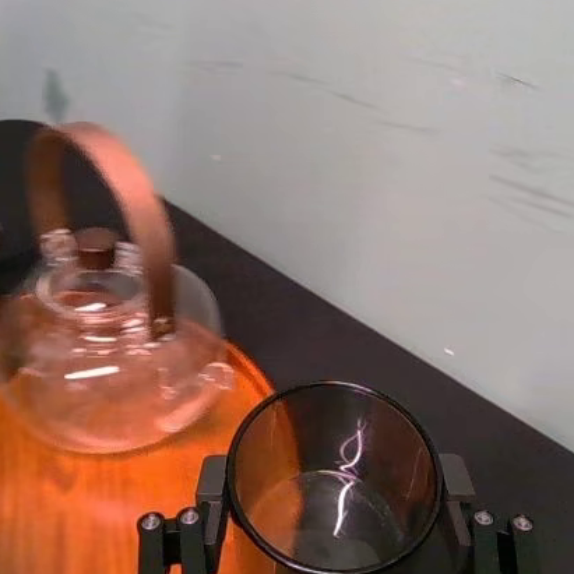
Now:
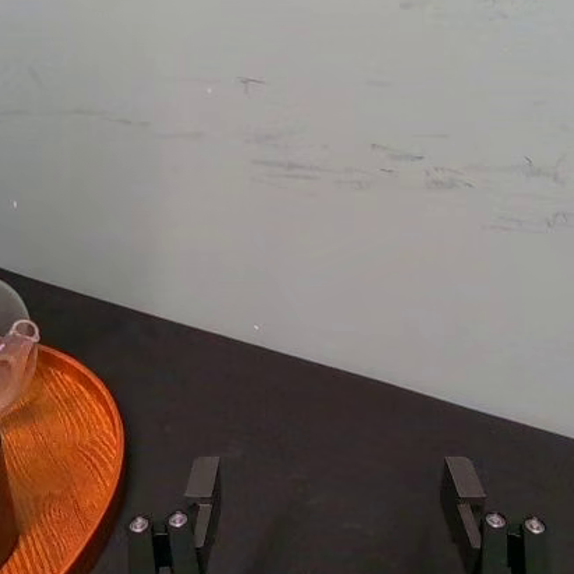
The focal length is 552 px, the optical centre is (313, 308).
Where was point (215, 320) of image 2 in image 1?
[403, 330]
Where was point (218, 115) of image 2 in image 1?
[460, 113]
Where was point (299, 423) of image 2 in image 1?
[484, 496]
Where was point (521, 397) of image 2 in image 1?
out of view
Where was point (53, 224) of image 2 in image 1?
[249, 186]
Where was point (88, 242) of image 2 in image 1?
[282, 214]
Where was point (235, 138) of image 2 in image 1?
[475, 146]
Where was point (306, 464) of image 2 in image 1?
hidden
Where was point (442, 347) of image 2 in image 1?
out of view
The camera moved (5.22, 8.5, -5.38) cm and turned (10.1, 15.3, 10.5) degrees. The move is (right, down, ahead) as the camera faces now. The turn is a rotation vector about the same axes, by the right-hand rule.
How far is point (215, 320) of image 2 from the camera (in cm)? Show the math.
Same point in image 1: (403, 330)
Lens distortion: small
Without the rotation = (403, 330) rotated by (-10.1, -15.3, -10.5) degrees = (267, 425)
Parallax in y = 425 - 320 = 105 px
Pixels from centre = 425 - 308 = 117 px
Depth = (focal length * move down - pixels from centre * move ahead) / parallax = (552 * 8.5 - 117 * (-5.38)) / 105 = (4692 - (-629.46)) / 105 = 5321.46 / 105 = 50.7 cm
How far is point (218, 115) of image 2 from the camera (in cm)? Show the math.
Same point in image 1: (460, 113)
Lens distortion: small
Without the rotation = (460, 113) rotated by (-10.1, -15.3, -10.5) degrees = (280, 212)
Parallax in y = 212 - 115 = 97 px
Pixels from centre = 212 - 308 = -96 px
Depth = (focal length * move down - pixels from centre * move ahead) / parallax = (552 * 8.5 - (-96) * (-5.38)) / 97 = (4692 - 516.48) / 97 = 4175.52 / 97 = 43.0 cm
